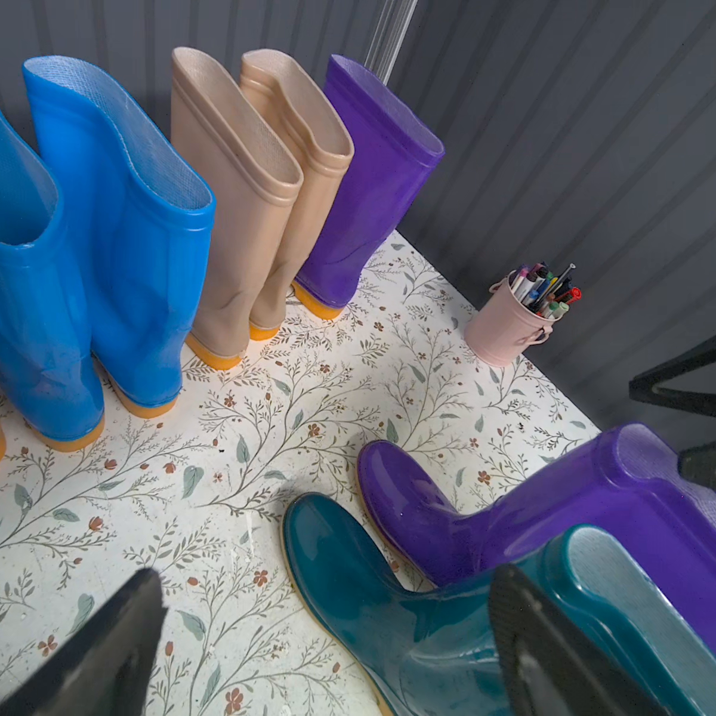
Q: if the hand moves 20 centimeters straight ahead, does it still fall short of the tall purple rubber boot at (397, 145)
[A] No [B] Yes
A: [B] Yes
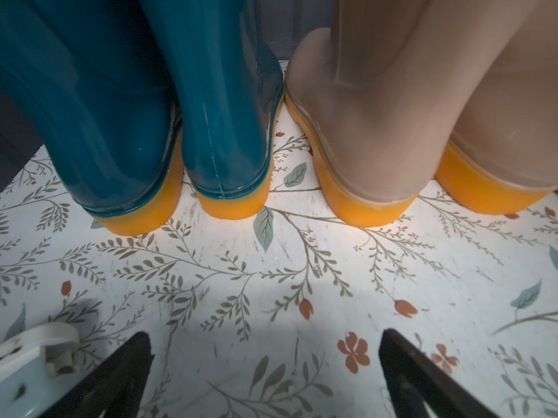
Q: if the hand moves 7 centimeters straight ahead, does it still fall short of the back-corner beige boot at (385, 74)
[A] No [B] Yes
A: [A] No
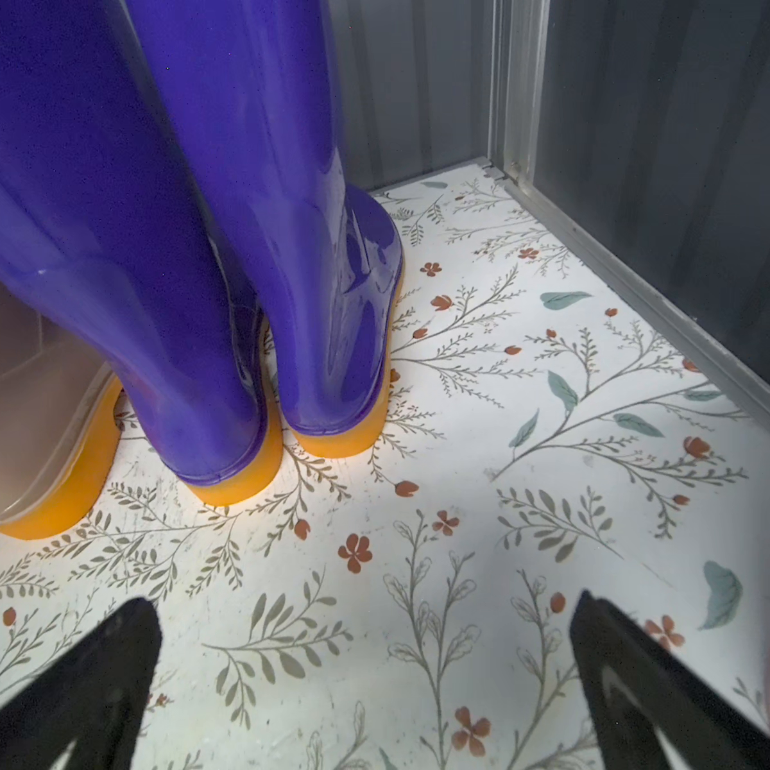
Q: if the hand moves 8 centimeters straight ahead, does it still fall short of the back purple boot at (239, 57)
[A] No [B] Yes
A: [A] No
